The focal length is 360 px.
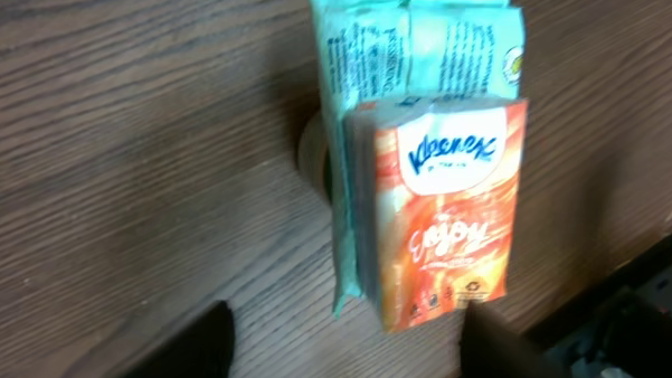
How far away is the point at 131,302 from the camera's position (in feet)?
0.71

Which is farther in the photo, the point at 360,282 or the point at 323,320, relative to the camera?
the point at 323,320

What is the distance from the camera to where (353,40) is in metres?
0.11

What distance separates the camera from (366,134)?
0.10 metres

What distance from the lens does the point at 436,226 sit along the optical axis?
11.3cm

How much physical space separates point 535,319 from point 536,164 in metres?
0.15

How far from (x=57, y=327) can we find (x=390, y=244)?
0.21 m

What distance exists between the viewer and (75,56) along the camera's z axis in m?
0.18

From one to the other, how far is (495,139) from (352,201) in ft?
0.16

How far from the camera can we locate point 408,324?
12.4cm

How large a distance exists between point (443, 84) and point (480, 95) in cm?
1.2

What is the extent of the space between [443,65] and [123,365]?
25.0 cm

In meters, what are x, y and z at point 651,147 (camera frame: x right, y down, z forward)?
(0.289, -0.038, 0.325)

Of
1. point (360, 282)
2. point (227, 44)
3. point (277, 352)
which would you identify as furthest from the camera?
point (277, 352)

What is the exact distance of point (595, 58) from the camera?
28.1 centimetres

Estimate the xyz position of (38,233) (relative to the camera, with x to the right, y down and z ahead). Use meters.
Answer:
(-0.159, 0.024, 0.194)

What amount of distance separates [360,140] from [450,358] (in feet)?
0.90

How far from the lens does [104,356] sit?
0.22 meters

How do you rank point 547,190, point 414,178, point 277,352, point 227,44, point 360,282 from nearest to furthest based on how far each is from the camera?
point 414,178 → point 360,282 → point 227,44 → point 277,352 → point 547,190

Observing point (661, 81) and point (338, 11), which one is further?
point (661, 81)

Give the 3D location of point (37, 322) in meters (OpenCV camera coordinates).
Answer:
(-0.168, 0.075, 0.205)

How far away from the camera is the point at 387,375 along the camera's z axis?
0.964ft

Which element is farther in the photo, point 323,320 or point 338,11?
point 323,320
